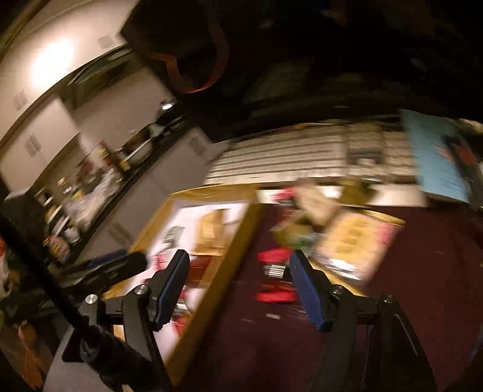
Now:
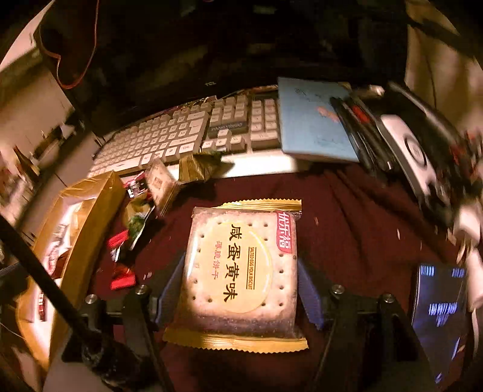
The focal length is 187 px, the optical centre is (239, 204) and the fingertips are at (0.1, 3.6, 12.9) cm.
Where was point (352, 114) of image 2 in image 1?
[459, 154]
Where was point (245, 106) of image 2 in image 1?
[377, 136]
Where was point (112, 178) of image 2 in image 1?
[254, 190]
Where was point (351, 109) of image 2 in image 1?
[458, 149]
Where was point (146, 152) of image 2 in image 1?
[284, 169]
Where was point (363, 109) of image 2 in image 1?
[467, 149]
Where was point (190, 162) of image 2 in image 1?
[355, 188]
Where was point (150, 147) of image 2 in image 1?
[287, 164]
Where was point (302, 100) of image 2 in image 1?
[425, 137]
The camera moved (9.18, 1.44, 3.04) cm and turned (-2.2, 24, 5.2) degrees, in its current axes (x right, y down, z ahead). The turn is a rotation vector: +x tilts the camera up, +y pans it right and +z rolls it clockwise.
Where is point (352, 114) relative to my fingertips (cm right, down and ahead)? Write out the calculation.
In image 1: (459, 154)
Lens distortion: too large to triangulate
Depth by eye ≈ 18.4 cm
Right of the camera ≈ 14.3 cm
Down from the camera ≈ -11.3 cm
From the fingertips = (right, down, depth) - fingertips = (14.3, -11.3, 18.4) - (0.1, 3.6, 12.9) = (14.2, -14.9, 5.5) cm
Between the fingers? no
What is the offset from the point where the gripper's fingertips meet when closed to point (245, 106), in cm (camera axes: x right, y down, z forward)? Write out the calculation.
In image 1: (377, 136)
Lens distortion: too large to triangulate
Depth by eye ≈ 25.1 cm
Right of the camera ≈ 0.9 cm
Down from the camera ≈ -14.5 cm
From the fingertips = (right, down, depth) - fingertips = (0.9, -14.5, 25.1) - (0.1, 3.6, 12.9) = (0.8, -18.1, 12.2) cm
Between the fingers? no
